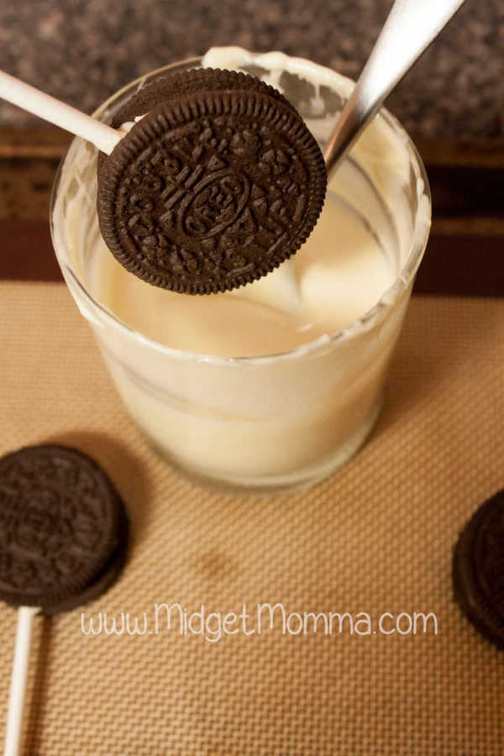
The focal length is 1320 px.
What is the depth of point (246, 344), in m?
0.300
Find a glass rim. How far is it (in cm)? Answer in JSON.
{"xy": [298, 349], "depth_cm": 26.9}
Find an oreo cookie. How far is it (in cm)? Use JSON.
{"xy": [209, 183], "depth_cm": 26.4}
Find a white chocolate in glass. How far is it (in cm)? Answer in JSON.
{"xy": [262, 317], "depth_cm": 30.2}
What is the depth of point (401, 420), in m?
0.343
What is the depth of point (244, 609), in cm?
31.7
